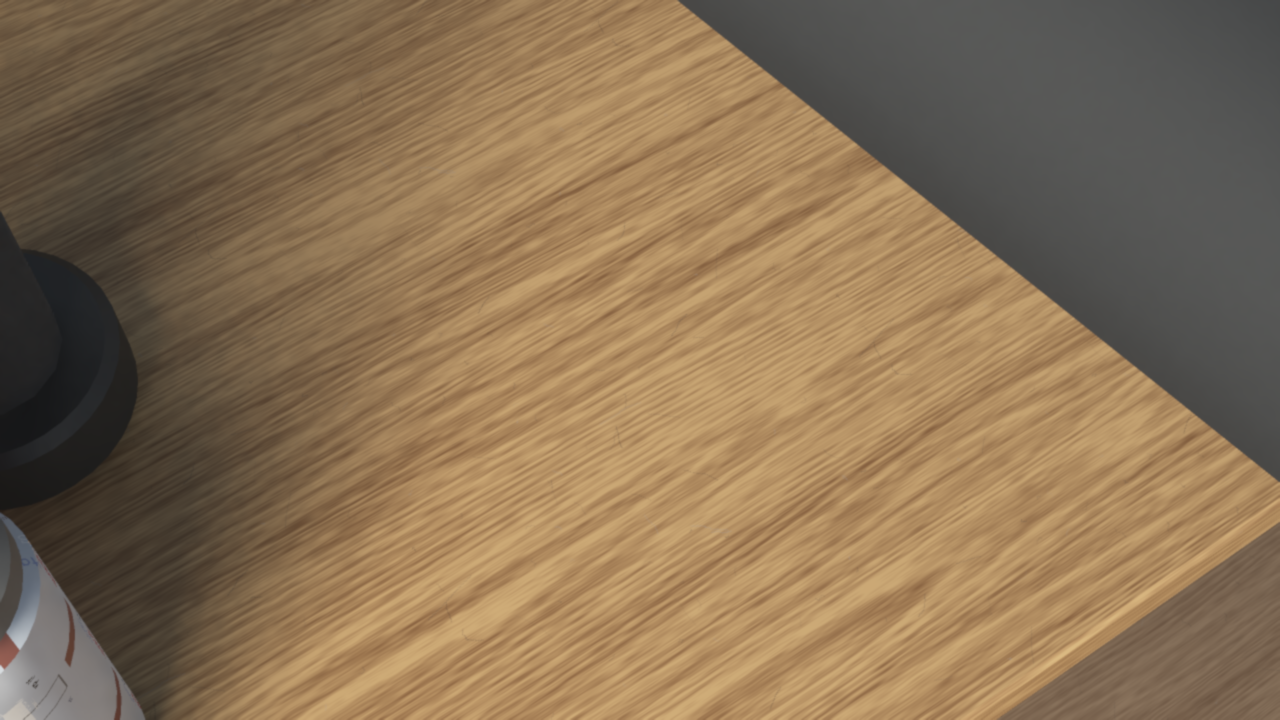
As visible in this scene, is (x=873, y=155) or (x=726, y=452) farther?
(x=726, y=452)

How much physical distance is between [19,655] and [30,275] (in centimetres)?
16.5

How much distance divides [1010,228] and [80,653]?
0.39 m

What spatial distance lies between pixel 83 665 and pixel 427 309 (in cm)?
20.2

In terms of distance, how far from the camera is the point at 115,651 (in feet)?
1.97

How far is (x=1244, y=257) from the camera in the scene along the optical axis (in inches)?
6.47

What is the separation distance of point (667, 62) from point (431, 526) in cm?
21.5

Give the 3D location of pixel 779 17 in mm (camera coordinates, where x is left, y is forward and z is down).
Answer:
(-13, 173, -32)

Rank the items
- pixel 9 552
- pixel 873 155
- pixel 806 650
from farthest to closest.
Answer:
pixel 806 650 > pixel 9 552 > pixel 873 155

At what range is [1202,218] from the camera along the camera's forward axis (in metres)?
0.16

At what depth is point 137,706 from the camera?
0.58 metres

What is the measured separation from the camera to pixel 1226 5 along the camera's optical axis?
160mm

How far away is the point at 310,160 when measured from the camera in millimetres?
699

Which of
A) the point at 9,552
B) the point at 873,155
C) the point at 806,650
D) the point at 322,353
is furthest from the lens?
the point at 322,353

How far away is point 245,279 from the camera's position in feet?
2.21

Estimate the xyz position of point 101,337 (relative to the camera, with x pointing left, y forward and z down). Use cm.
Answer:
(18.1, 62.0, -0.8)

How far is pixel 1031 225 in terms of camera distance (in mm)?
174

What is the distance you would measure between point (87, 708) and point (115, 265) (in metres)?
0.21

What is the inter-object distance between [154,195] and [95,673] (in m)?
0.23

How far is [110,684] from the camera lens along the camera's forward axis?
0.54 meters

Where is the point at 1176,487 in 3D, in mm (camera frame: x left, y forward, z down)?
(-184, 634, 44)

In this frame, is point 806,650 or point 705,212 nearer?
point 806,650

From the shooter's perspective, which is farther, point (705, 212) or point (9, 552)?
point (705, 212)
